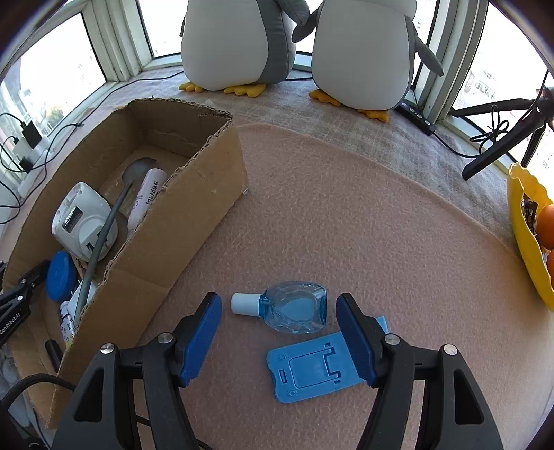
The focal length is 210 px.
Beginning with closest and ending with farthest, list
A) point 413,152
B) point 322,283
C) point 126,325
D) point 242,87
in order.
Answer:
1. point 126,325
2. point 322,283
3. point 413,152
4. point 242,87

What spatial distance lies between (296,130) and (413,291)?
18.4 cm

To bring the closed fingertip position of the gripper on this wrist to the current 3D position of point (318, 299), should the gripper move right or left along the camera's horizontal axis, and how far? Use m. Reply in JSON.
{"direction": "right", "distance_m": 0.021}

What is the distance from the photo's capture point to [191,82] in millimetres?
258

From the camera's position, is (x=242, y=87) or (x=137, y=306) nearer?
(x=137, y=306)

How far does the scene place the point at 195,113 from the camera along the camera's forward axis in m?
0.124

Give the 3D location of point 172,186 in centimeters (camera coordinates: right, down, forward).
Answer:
(-4.8, -2.4, 8.7)

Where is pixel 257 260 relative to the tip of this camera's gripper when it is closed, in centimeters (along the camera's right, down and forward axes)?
(-1.5, -2.3, 1.2)

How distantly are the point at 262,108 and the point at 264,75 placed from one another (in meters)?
0.057

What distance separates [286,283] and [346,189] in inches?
3.69

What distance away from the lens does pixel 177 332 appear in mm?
76

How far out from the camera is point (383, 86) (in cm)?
16.9

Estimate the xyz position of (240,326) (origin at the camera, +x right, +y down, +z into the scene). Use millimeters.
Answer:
(-24, 53, 124)

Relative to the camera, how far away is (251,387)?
10.7cm

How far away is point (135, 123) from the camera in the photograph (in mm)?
171

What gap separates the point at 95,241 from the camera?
11.4 cm

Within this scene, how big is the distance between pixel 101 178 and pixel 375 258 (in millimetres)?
277

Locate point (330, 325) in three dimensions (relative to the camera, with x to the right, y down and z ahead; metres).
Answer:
(0.032, 0.053, 0.123)

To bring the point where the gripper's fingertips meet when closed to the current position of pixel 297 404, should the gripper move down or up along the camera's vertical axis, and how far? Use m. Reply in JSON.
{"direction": "down", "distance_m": 0.063}

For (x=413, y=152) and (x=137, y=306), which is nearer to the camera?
(x=137, y=306)

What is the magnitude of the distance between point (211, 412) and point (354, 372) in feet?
0.307

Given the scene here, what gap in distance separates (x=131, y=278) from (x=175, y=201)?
0.144ft

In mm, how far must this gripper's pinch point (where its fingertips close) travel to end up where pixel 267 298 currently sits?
12

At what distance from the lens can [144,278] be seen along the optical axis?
9.6 cm

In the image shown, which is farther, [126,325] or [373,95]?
[373,95]

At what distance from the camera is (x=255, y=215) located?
0.155 metres

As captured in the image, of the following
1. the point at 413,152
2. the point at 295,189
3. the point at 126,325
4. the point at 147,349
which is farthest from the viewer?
the point at 413,152
